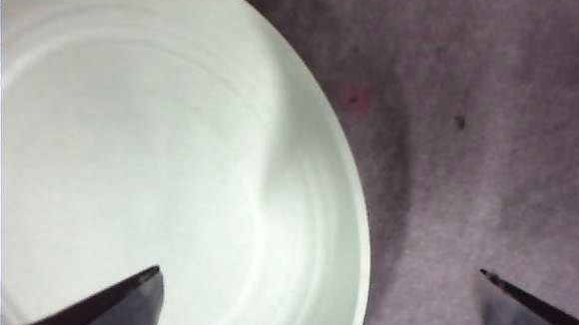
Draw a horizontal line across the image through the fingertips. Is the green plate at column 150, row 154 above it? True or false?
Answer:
true
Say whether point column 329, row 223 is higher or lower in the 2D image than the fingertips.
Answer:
higher
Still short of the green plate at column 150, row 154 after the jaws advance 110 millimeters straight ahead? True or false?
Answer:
false
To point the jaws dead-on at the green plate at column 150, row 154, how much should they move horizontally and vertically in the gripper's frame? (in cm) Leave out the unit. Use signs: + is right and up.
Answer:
[-6.9, 2.2]
